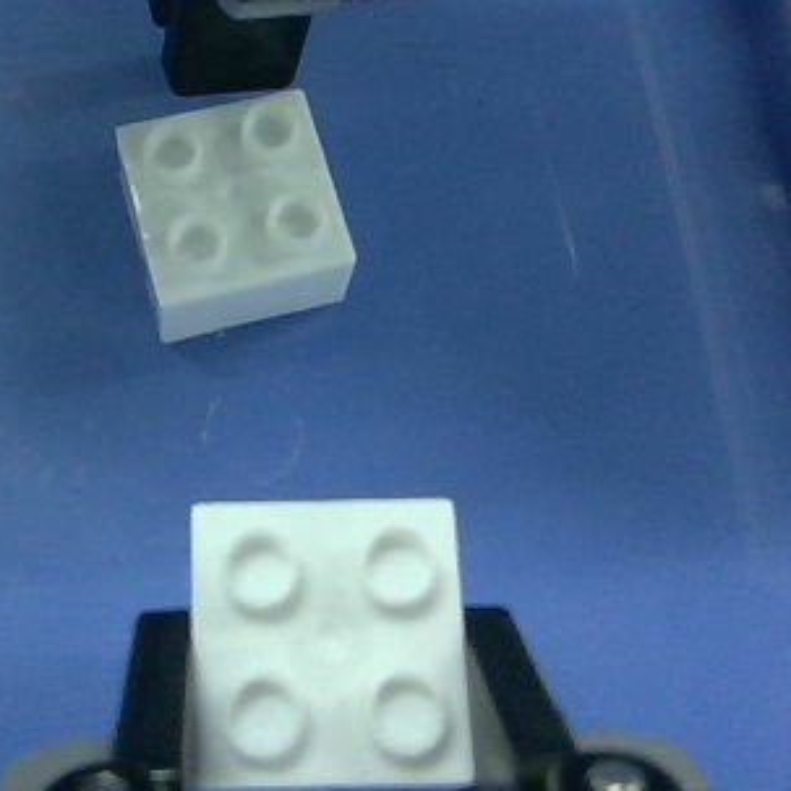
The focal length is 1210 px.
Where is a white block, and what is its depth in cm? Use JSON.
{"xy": [327, 612], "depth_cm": 14.1}
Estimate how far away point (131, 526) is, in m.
0.192
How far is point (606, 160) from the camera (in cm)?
21.8
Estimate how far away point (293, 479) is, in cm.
19.6
